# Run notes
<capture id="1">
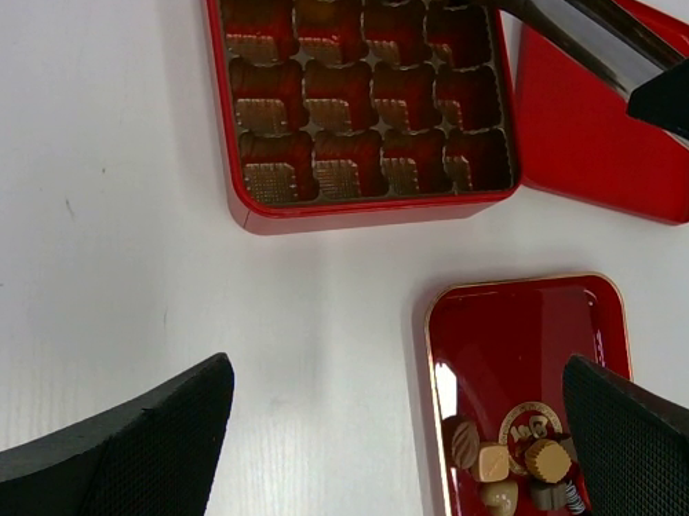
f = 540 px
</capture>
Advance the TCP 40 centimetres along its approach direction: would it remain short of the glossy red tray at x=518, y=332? No
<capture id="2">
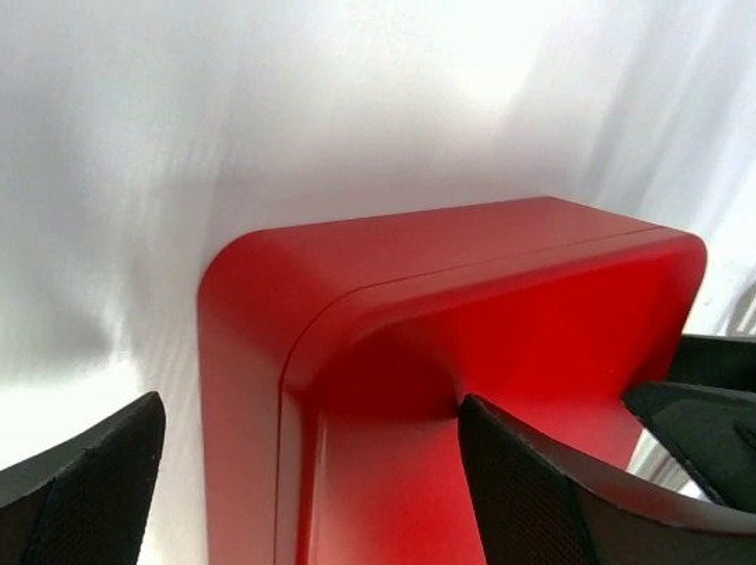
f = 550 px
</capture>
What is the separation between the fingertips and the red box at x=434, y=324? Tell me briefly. approx 4 centimetres
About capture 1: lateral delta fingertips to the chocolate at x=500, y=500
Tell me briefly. That's 7 centimetres right.
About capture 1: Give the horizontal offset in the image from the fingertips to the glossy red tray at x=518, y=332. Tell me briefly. Best guess: 9 centimetres right.
